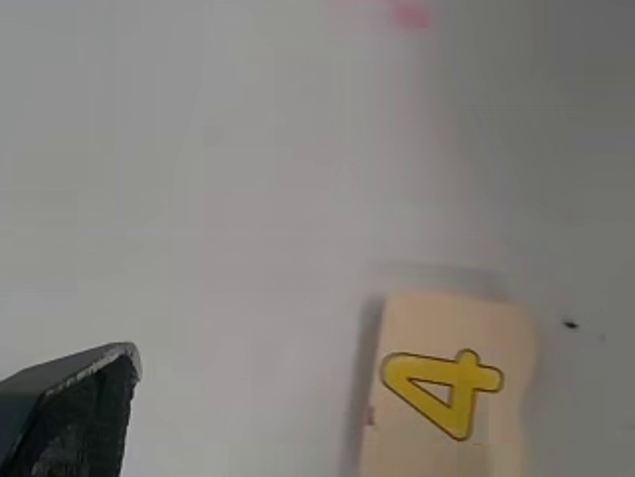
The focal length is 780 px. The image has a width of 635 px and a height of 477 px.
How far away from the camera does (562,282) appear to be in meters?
0.14

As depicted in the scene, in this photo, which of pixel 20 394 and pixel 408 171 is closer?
pixel 20 394

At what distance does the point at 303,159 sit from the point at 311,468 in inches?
2.30

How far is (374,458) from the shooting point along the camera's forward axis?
13.3 cm

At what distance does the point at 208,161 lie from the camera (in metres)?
0.15

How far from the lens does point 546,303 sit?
0.14 metres

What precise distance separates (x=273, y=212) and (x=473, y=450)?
0.186 feet

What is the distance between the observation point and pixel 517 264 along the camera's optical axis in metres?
0.15

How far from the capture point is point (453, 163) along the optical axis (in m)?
0.15

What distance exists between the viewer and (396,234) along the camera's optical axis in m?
0.15

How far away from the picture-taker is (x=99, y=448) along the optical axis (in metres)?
0.09

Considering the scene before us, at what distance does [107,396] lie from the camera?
0.298 ft

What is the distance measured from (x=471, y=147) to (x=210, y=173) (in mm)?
51

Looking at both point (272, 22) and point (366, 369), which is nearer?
point (366, 369)

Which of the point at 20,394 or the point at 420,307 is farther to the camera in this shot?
the point at 420,307

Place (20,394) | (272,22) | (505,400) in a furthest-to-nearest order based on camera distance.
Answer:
(272,22), (505,400), (20,394)

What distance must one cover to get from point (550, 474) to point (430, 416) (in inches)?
0.90

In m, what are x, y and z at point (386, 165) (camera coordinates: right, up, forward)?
(0.014, 0.014, 0.152)

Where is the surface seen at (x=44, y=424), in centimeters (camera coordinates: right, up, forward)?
(-2.5, -1.7, 7.1)

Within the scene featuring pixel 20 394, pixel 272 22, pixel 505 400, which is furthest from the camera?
pixel 272 22

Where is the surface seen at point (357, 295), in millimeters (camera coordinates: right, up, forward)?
(7, -11, 143)

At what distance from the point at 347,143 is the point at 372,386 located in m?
0.05

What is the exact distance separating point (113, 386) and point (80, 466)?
1.5 cm
